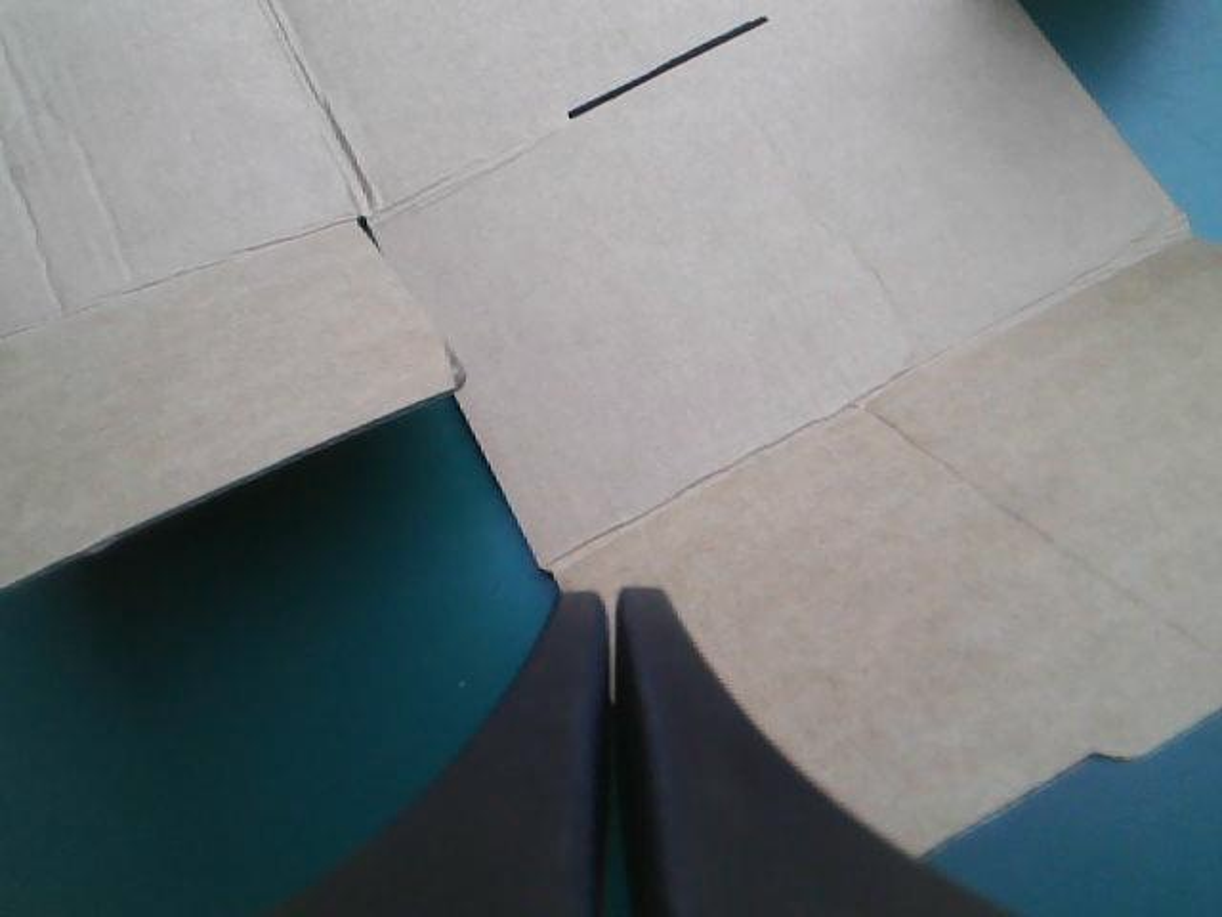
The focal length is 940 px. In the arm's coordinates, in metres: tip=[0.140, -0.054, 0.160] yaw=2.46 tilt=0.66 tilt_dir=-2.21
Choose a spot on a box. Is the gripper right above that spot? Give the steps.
Box: at (898, 631)
Where the gripper would land: (630, 677)
Offset right in the picture ≈ 0.058 m
Offset up in the picture ≈ 0.007 m
Picture right, in the arm's axes = (cos(yaw), sin(yaw)) = (cos(2.46), sin(2.46)) = (-0.777, 0.630)
Picture up, in the arm's axes = (-sin(yaw), cos(yaw)) = (-0.630, -0.777)
Move = offset right × picture right + offset up × picture up = 0.058 × (-0.777, 0.630) + 0.007 × (-0.630, -0.777) = (-0.049, 0.031) m
New position = tip + move = (0.140, -0.054) + (-0.049, 0.031) = (0.091, -0.023) m
Length of the move = √((-0.049)² + 0.031²) = 0.058 m
Lined up (within 0.02 m)? 0.058 ≥ 0.02, so no
